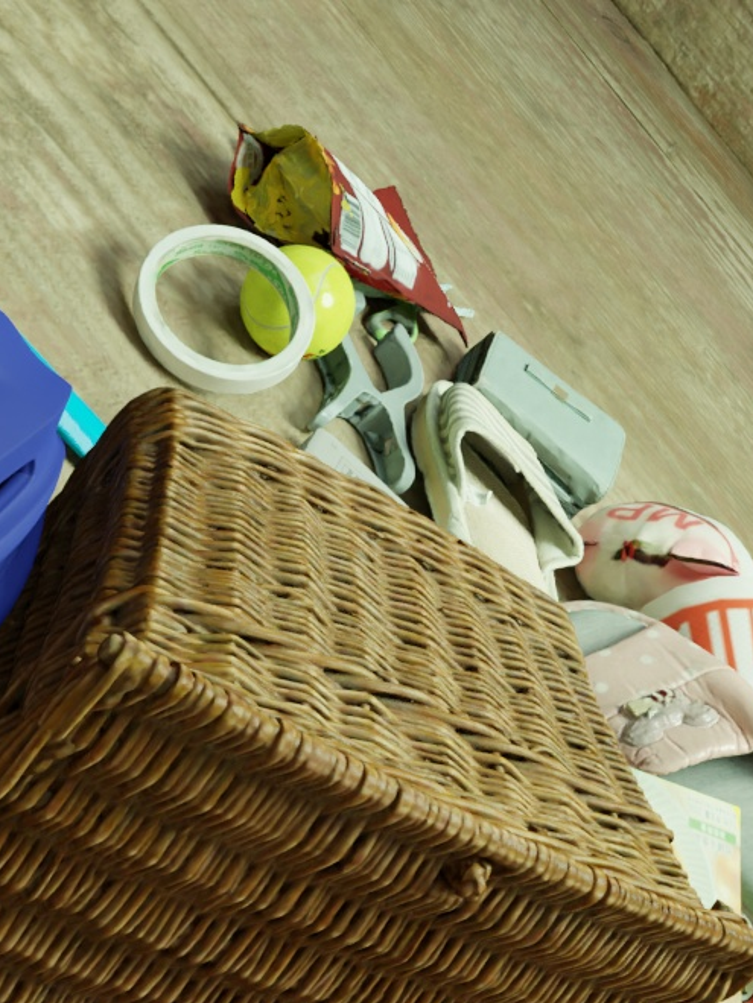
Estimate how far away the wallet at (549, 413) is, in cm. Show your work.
Edge pixels: (481, 339), (609, 489)
True size: about 14.0 cm
Apparent size = sqrt((609 - 481)^2 + (489 - 339)^2) = 197 px
Focal length: about 1400 px
Depth = focal length * true size / apparent size = 1400 * 14.0 / 197 = 99.5 cm
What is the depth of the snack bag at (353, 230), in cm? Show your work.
Edge pixels: (229, 197), (462, 320)
True size: about 17.3 cm
Apparent size = sqrt((462 - 229)^2 + (320 - 197)^2) = 263 px
Depth = focal length * true size / apparent size = 1400 * 17.3 / 263 = 92.1 cm
